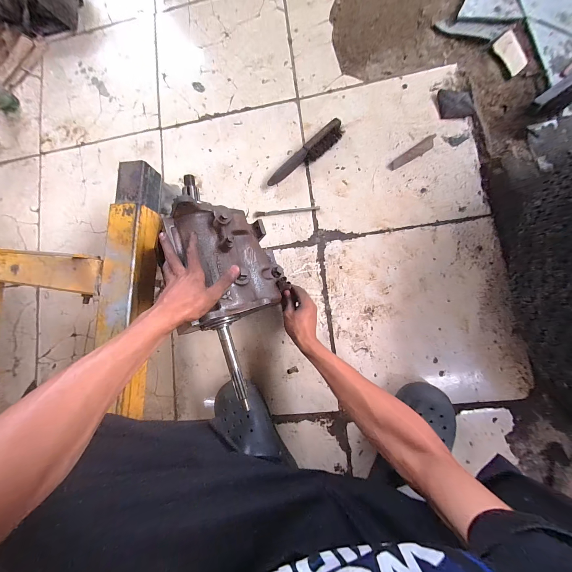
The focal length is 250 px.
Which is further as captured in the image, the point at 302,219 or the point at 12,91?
the point at 12,91

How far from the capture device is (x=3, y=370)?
686mm

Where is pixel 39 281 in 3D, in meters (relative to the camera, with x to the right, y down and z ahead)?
(-0.515, -0.009, 0.519)

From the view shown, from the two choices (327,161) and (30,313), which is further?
(30,313)

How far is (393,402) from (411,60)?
2.679ft

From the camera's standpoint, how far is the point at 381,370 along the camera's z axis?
56.0cm

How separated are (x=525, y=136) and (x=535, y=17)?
31.1 cm

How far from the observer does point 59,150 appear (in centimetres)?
75.7

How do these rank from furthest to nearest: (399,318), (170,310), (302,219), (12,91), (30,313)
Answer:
(12,91) → (30,313) → (302,219) → (399,318) → (170,310)

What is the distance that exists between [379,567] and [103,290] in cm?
58.2

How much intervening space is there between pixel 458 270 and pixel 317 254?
319 mm

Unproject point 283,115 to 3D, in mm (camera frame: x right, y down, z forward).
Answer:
(-8, -463, 674)

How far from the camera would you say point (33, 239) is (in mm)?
725

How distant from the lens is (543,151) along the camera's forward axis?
0.55m

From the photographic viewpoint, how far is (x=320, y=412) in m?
0.57

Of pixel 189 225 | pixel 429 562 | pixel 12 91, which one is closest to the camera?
pixel 429 562

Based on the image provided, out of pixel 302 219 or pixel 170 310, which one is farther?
pixel 302 219

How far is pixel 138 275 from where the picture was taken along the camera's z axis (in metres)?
0.51

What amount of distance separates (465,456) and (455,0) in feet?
3.60

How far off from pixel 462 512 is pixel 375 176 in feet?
2.03

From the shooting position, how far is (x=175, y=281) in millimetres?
379

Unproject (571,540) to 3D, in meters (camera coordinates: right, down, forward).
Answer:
(0.233, 0.208, 0.204)

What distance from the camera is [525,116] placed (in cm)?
55.9
